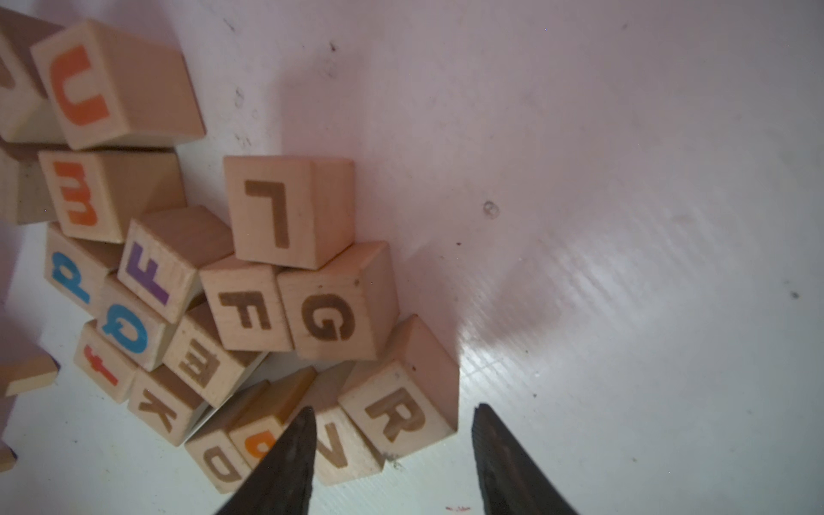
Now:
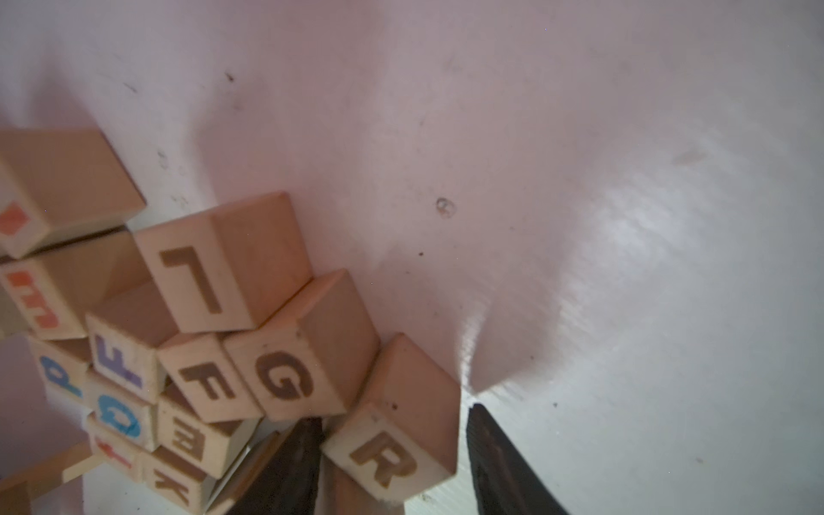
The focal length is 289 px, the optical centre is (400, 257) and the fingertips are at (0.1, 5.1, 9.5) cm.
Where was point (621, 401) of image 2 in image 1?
[587, 401]
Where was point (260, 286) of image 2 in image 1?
[326, 235]
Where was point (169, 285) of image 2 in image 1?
[243, 212]
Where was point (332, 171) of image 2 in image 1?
[401, 154]
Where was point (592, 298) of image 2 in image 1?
[587, 312]
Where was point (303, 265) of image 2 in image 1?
[350, 229]
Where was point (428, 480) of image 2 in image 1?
[433, 435]
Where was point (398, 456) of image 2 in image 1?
[410, 412]
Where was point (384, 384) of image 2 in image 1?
[406, 349]
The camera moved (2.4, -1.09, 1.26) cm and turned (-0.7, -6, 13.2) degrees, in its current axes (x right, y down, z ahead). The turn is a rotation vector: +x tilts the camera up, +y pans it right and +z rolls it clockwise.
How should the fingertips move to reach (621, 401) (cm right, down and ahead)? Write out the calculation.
Match in image 1: (587, 401)
Lens distortion: small
With the camera's turn undone = (587, 401) rotated by (0.7, 6, -13.2) degrees = (663, 355)
Parallax in y = 355 - 401 = -46 px
Pixels from centre = 355 - 257 = 98 px
Depth = (focal length * move down - pixels from centre * move ahead) / parallax = (289 * (-1.09) - 98 * 1.26) / (-46) = (-315.01 - 123.48) / (-46) = -438.49 / (-46) = 9.5 cm
Right of the camera ≈ 7.3 cm
Down from the camera ≈ 4.5 cm
Offset = (right, down, depth) - fingertips = (7.3, 4.5, 9.5) - (0.1, 5.1, 9.5) = (7.2, -0.6, 0.0) cm
Between the fingers? no
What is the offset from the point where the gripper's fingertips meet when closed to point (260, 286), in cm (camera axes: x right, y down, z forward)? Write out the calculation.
Match in image 1: (326, 235)
Lens distortion: small
With the camera's turn undone = (326, 235) rotated by (0.7, 6, -13.2) degrees = (354, 246)
Parallax in x = 354 - 260 = 94 px
Pixels from centre = 354 - 400 = -46 px
Depth = (focal length * move right - pixels from centre * move ahead) / parallax = (289 * 2.4 - (-46) * 1.26) / 94 = (693.6 - (-57.96)) / 94 = 751.56 / 94 = 8.0 cm
Right of the camera = (x - centre x) * depth / focal length = (260 - 400) * 8.0 / 289 = -3.9 cm
Down from the camera = (y - centre y) * depth / focal length = (286 - 257) * 8.0 / 289 = 0.8 cm
Offset = (right, down, depth) - fingertips = (-3.9, 0.8, 8.0) - (0.1, 5.1, 9.5) = (-4.0, -4.3, -1.5) cm
Between the fingers? no
